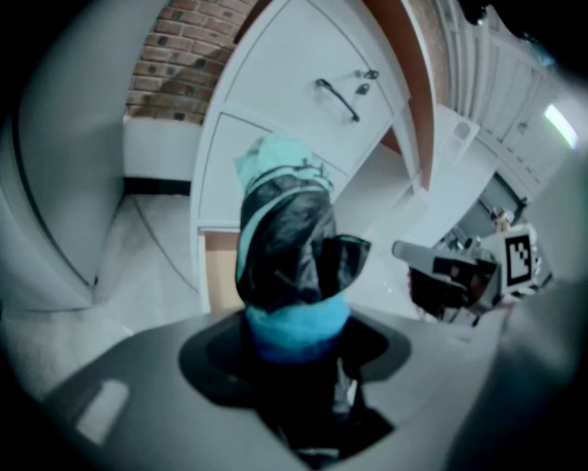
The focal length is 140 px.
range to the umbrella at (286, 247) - 0.070 metres.
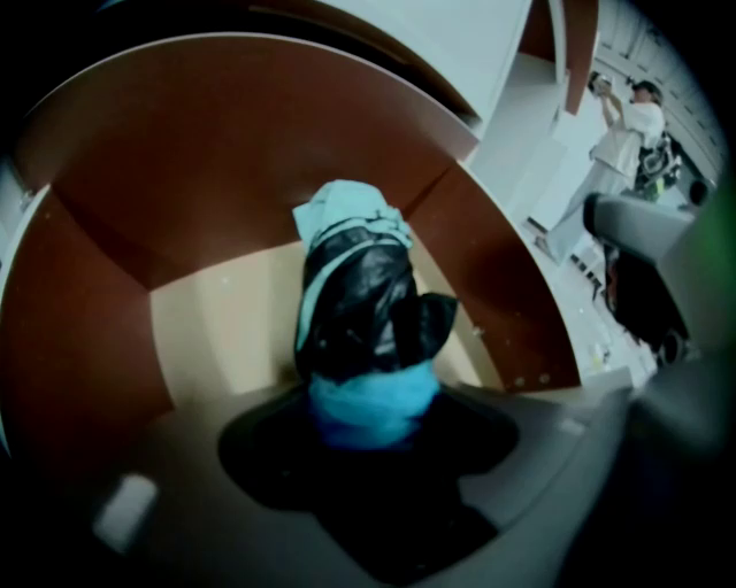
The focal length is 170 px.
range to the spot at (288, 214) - 0.107 metres.
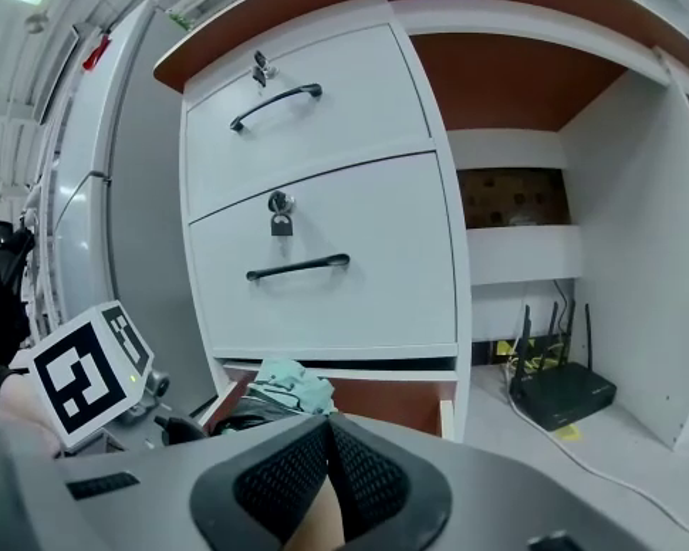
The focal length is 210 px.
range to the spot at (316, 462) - 0.076 metres.
